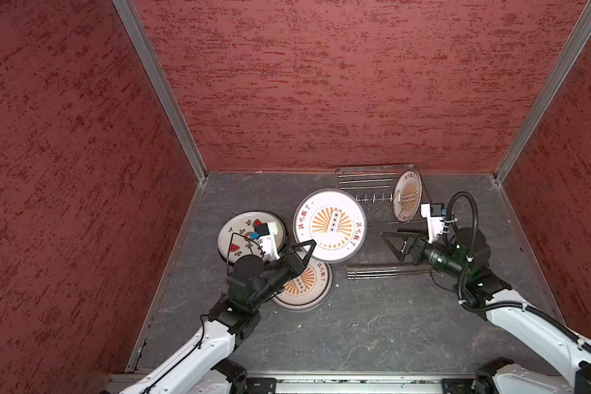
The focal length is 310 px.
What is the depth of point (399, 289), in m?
0.94
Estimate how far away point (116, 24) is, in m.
0.80
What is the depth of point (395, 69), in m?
0.94
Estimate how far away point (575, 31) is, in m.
0.86
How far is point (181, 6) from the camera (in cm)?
82.2
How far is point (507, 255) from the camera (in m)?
1.02
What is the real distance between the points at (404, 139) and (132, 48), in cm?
88.4
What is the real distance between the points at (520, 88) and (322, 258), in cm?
84.4
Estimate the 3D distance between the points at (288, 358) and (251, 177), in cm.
69.9
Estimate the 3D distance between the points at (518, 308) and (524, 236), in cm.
68.6
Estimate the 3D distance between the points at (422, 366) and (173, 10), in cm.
113.6
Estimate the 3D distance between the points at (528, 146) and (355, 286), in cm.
80.0
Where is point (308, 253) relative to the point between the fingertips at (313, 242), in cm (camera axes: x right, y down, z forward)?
-0.9, 2.4, -3.0
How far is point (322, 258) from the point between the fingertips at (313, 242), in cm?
4.9
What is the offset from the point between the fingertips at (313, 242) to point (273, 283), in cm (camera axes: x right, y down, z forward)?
-7.6, 7.7, -10.1
